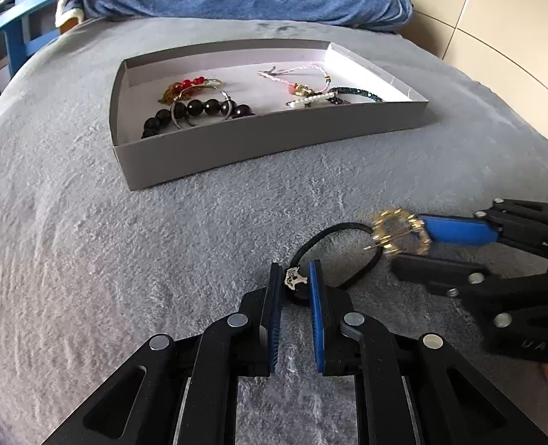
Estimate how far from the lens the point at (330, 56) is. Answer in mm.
318
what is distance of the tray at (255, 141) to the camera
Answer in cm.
16.2
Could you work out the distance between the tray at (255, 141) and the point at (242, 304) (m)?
0.108
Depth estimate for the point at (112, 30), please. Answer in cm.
45.9
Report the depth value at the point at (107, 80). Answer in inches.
9.9
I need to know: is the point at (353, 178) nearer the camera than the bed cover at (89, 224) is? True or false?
false
